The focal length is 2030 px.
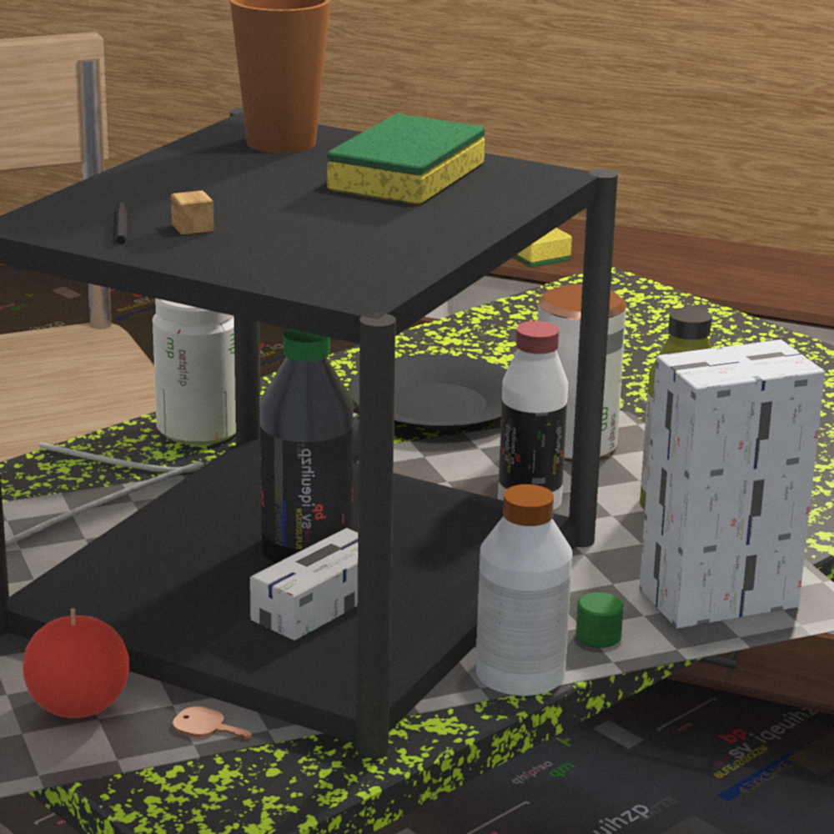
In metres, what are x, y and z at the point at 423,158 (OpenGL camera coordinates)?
(0.004, 0.159, -1.251)

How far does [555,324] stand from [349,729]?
16.81 inches

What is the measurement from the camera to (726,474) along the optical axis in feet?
4.20

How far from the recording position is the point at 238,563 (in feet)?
4.43

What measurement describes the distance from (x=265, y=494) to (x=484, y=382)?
1.181 feet

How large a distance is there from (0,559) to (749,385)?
0.48 m

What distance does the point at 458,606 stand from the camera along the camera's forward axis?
1.30 meters

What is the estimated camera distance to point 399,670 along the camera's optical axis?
1.23 metres

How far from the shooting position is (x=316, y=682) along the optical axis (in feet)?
4.00

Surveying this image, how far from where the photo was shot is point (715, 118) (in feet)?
11.63

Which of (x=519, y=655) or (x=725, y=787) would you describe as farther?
(x=725, y=787)

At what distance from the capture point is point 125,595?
1.31 metres

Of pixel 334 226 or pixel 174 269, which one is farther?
pixel 334 226

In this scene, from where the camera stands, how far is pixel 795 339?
5.845 ft

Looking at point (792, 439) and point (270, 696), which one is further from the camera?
point (792, 439)

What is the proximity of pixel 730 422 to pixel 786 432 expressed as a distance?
0.04 meters

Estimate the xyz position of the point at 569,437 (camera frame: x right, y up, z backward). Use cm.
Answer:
(11.5, -1.5, -153.2)
